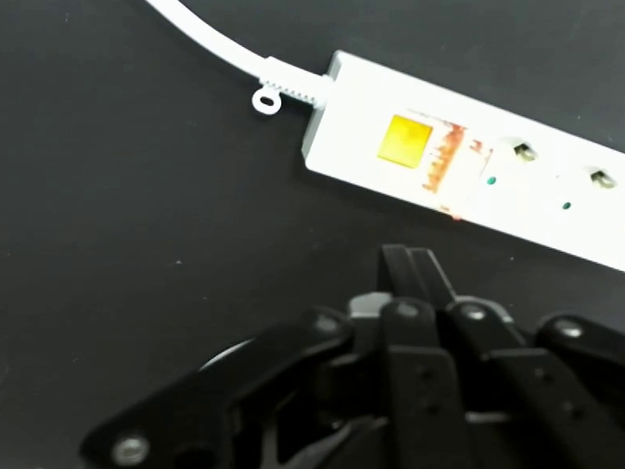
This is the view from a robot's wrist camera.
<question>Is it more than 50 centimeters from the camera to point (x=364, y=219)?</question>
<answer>Nope</answer>
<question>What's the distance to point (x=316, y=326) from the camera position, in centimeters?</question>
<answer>It's about 11.9 centimeters away.</answer>
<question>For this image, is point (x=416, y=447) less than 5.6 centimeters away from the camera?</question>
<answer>Nope</answer>
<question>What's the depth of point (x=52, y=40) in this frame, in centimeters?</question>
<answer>26.6 centimeters, roughly.</answer>
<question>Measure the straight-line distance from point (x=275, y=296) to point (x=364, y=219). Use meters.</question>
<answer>roughly 0.067 meters</answer>
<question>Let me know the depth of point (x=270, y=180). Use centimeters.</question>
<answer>Depth: 30.3 centimeters.</answer>
